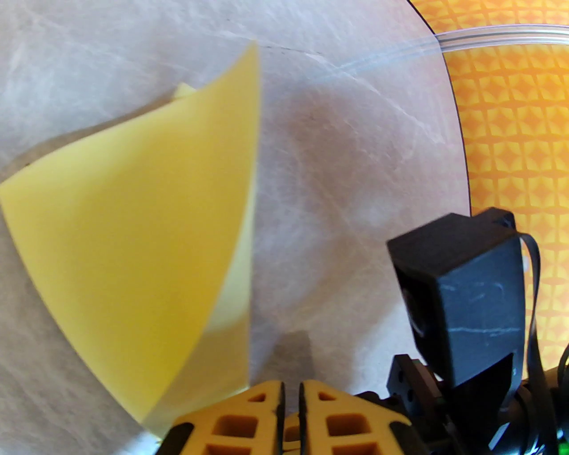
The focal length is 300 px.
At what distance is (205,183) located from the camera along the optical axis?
0.323 ft

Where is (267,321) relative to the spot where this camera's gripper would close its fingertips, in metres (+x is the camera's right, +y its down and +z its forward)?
(-0.002, -0.012, 0.030)

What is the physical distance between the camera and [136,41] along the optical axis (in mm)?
74

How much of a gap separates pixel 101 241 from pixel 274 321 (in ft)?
0.256

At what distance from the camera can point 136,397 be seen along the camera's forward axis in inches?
3.10

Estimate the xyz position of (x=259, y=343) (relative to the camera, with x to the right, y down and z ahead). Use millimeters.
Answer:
(-10, 43, 118)

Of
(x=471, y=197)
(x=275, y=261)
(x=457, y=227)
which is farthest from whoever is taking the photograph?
(x=471, y=197)

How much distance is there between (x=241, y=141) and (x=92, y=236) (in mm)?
65

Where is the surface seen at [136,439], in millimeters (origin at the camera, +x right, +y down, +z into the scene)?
(-52, 71, 76)

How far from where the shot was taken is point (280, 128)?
0.125 m

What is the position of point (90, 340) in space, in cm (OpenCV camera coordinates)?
(-5.7, 3.0, 6.9)

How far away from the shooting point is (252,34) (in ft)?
0.364

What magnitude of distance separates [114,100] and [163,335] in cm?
7.7

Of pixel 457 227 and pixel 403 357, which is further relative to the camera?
pixel 403 357

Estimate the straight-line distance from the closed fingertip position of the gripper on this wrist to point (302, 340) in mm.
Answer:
48

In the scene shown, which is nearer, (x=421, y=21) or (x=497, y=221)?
(x=497, y=221)

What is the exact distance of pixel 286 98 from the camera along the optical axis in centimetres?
12.7

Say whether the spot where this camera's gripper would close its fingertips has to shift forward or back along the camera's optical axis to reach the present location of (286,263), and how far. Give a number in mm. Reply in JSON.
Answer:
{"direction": "forward", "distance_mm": 37}

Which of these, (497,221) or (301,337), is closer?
(497,221)

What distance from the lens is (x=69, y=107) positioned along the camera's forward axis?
0.205 feet

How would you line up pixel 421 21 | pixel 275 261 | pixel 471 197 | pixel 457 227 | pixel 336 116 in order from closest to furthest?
pixel 457 227, pixel 275 261, pixel 336 116, pixel 421 21, pixel 471 197

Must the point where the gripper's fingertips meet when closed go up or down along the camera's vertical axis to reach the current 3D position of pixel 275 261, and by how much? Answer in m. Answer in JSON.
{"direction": "up", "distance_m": 0.036}

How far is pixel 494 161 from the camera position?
48.4 centimetres

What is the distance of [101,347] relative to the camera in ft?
0.235

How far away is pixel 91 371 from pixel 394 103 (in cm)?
26.4

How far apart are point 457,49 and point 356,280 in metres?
0.629

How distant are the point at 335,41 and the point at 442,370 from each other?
0.614 ft
